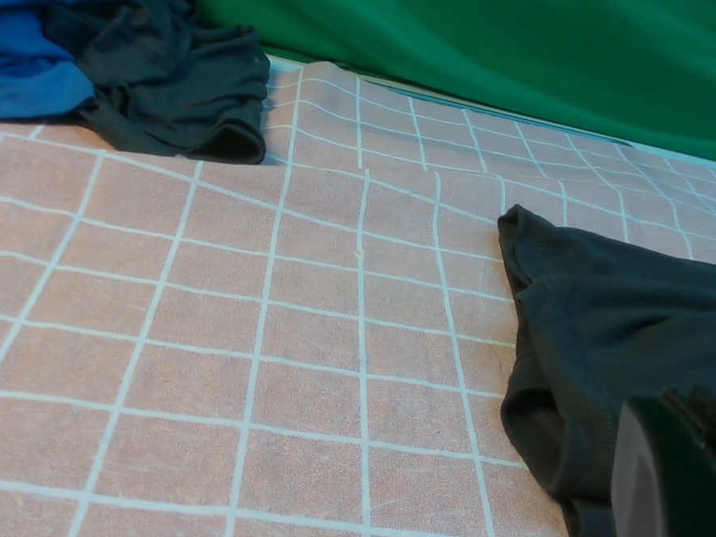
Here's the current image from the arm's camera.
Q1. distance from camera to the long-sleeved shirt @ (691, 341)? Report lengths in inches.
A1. Depth: 14.2in.

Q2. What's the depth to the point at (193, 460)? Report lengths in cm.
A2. The depth is 27.4cm.

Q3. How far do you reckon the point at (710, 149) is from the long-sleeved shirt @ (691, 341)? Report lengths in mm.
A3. roughly 392mm

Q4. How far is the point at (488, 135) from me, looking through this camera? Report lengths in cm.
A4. 60.2cm.

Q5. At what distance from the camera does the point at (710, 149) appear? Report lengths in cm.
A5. 68.1cm or so.

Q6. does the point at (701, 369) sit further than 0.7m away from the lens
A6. no

